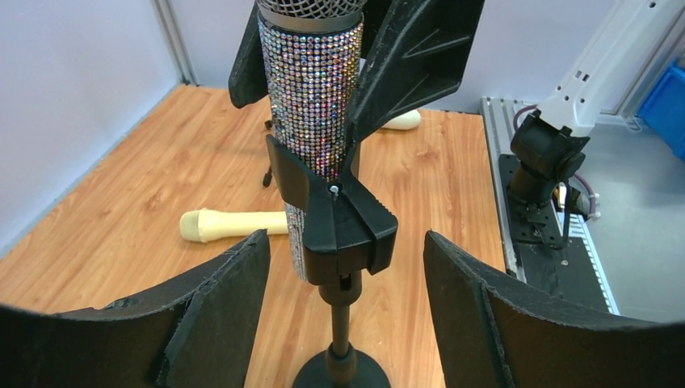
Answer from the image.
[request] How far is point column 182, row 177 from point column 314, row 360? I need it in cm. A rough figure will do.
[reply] Straight line: 40 centimetres.
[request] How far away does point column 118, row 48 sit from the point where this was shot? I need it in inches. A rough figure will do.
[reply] 27 inches.
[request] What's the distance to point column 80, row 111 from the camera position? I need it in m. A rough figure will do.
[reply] Depth: 0.61 metres.
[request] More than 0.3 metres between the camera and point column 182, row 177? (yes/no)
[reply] Yes.
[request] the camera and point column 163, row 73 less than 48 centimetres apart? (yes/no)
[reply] No.
